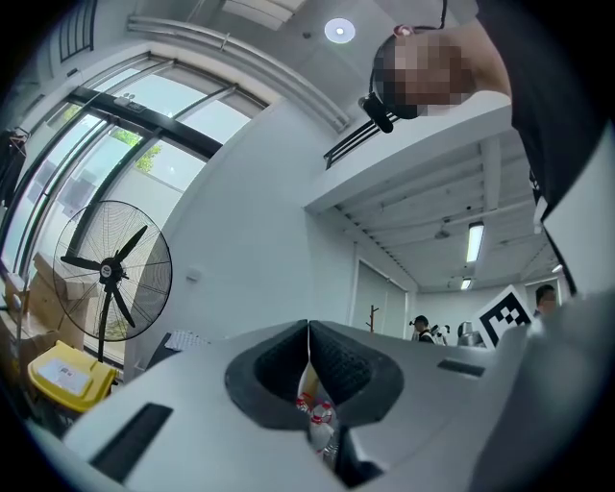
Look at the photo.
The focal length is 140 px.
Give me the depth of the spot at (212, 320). 1157 mm
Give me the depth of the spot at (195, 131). 1622 mm
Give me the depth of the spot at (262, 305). 1511 mm
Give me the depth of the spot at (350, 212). 2601 mm
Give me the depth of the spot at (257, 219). 1686 mm
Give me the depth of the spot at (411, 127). 986 mm
